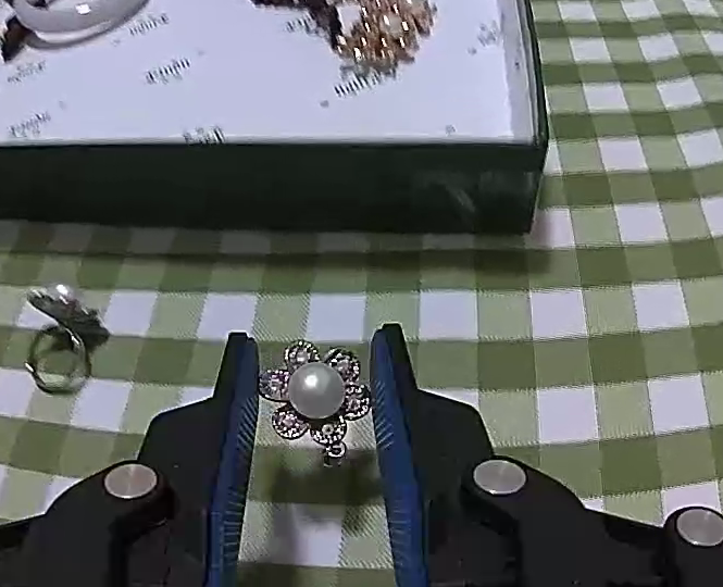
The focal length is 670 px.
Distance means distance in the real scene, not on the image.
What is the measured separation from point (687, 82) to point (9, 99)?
0.270m

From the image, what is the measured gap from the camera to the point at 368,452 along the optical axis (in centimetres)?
15.1

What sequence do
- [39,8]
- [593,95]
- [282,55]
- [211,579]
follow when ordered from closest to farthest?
[211,579]
[593,95]
[282,55]
[39,8]

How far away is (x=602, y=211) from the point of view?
0.610ft

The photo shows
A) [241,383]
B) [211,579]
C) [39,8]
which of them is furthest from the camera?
[39,8]

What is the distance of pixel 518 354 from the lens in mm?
162

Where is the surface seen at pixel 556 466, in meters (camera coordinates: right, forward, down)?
(0.044, 0.145, 0.040)

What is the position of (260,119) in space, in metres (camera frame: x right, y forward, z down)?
(-0.034, 0.219, -0.059)

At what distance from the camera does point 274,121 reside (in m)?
0.218

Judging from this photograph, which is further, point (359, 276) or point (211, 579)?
point (359, 276)

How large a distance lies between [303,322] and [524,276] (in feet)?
0.195

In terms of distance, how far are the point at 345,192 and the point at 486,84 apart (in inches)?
3.14

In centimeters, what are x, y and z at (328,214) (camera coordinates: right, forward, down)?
(-0.9, 18.3, -2.2)

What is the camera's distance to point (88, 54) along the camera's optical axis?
256 mm

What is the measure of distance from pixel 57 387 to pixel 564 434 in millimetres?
129

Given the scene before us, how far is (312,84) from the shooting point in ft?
0.746

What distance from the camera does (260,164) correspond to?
16.6cm

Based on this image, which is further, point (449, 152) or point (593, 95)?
point (593, 95)

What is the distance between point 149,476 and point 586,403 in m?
0.110

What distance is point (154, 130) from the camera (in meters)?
0.221

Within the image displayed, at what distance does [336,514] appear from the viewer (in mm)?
143

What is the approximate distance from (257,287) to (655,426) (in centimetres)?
10.9

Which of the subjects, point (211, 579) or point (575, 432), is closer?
point (211, 579)
